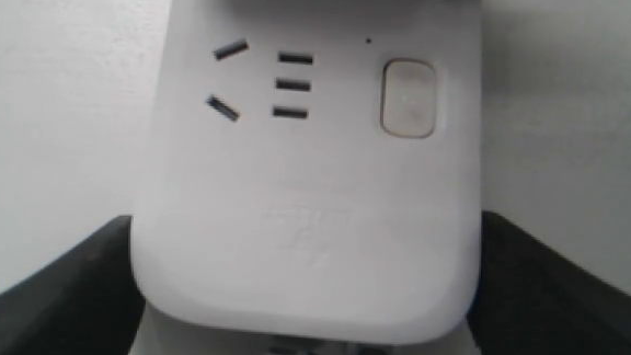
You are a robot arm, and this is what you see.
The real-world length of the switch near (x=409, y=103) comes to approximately 1.7 cm.
